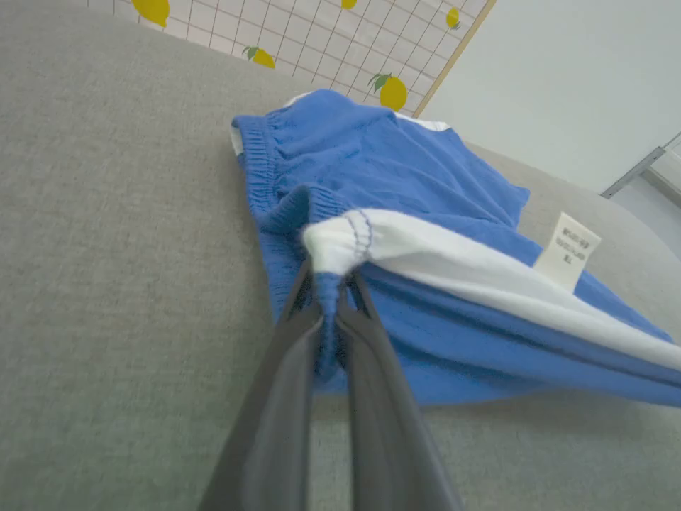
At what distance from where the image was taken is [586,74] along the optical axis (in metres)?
1.121

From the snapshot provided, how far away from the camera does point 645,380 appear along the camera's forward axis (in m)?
0.183

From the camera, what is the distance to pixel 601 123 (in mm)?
1291

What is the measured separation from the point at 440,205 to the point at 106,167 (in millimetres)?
210

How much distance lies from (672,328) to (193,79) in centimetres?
51.5

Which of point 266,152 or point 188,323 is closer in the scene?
point 188,323

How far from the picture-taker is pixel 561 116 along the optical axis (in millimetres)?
1238

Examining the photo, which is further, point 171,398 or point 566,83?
point 566,83

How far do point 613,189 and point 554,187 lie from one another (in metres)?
1.426

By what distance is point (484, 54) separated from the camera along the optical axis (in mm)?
1005

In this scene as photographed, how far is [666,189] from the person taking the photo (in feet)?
8.853

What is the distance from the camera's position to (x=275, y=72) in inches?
13.30

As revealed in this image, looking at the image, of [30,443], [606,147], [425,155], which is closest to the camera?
[30,443]

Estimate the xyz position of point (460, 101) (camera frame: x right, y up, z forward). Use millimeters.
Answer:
(387, 503, 1138)

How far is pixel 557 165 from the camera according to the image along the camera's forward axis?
4.659ft

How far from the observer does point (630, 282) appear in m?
0.386

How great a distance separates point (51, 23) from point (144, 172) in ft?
0.579

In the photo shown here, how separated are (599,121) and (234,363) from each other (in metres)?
1.594

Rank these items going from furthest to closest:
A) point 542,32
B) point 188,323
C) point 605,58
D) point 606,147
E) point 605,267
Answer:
point 606,147, point 605,58, point 542,32, point 605,267, point 188,323

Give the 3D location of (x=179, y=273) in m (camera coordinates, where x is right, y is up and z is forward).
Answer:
(-0.075, -0.008, 0.156)

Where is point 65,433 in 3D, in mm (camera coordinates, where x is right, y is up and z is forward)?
(-92, -60, 108)

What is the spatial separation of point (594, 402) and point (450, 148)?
0.225 m

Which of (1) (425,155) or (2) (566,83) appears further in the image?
(2) (566,83)
